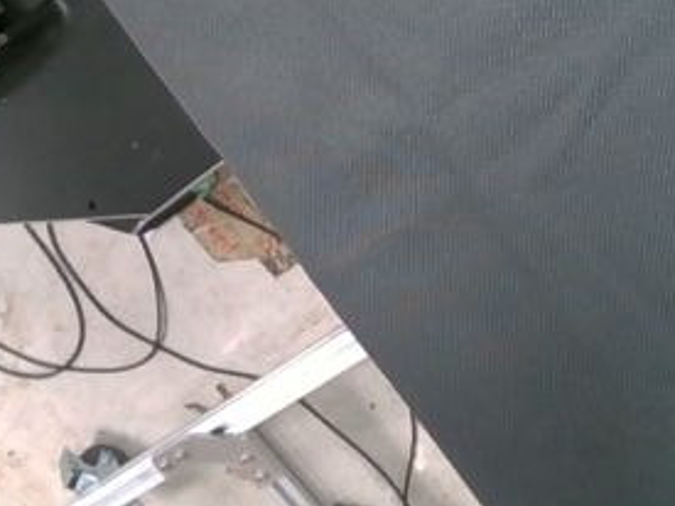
Checking the point at (246, 475) against the point at (541, 431), the farther from the camera turns out to be the point at (246, 475).
The image puts the point at (359, 11) at a depth of 23 cm.
Relative to the camera, the point at (123, 303) is deeper than the point at (440, 192) by 116 cm.
The point at (393, 121) lies at roughly 24 cm from the camera.
From the look of it, the point at (150, 246) is 136 cm from the camera.
A string stretched from the point at (123, 303) to the point at (150, 246) would measure 11 cm.
